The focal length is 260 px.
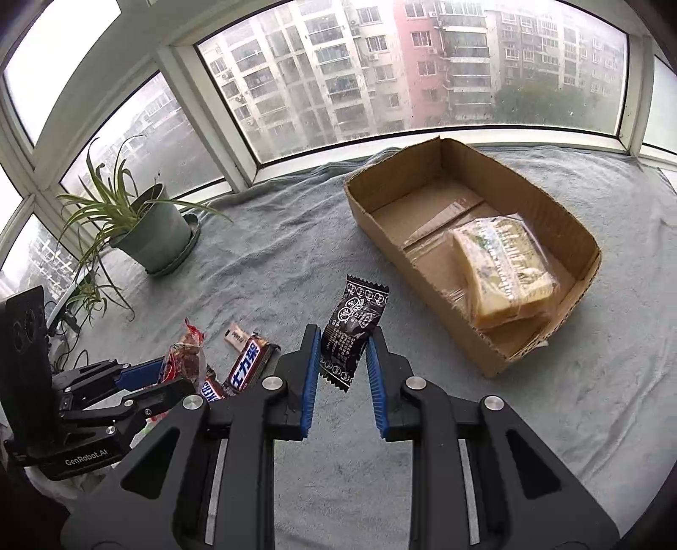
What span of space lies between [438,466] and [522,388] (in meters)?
0.191

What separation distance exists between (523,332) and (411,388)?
18.5cm

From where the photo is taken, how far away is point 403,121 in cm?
38.2

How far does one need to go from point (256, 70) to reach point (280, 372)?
42.9cm

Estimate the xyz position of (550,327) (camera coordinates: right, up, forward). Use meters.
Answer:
(0.162, -0.046, 0.149)

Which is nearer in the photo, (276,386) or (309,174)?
(276,386)

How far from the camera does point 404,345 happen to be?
226mm

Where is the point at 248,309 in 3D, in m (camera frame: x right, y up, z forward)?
(-0.111, -0.051, 0.300)

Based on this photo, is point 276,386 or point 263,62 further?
point 263,62

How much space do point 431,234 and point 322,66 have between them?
30.1 centimetres

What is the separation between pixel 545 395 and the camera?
0.503ft

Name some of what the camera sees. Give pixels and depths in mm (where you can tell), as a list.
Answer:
- black candy wrapper (349,330): 113 mm
- cardboard box (588,262)
- grey towel (262,271): 329 mm

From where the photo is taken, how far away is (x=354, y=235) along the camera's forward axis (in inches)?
12.62

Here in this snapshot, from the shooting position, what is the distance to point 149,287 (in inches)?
15.40

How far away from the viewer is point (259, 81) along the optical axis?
326 mm

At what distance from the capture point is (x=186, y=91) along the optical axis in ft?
0.925

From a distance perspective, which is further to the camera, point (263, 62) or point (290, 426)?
point (263, 62)

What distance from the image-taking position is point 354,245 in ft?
1.024
